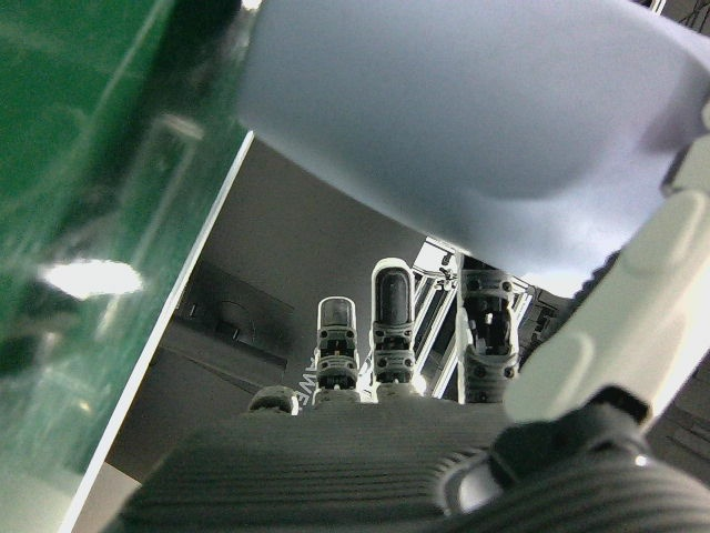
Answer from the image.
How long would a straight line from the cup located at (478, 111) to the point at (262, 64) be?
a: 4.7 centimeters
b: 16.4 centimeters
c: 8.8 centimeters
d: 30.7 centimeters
a
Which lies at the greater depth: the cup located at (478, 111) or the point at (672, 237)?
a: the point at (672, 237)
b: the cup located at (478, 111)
b
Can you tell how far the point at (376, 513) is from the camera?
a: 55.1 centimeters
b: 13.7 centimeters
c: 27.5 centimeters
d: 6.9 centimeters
d
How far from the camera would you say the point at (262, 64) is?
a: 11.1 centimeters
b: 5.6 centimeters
a
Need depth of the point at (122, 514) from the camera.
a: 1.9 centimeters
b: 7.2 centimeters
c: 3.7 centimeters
b
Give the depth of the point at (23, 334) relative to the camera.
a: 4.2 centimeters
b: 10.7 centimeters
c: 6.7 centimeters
b
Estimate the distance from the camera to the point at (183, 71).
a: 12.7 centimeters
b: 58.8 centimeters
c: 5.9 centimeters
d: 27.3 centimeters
a
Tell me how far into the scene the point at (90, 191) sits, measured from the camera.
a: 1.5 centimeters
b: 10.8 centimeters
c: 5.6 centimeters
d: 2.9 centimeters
b
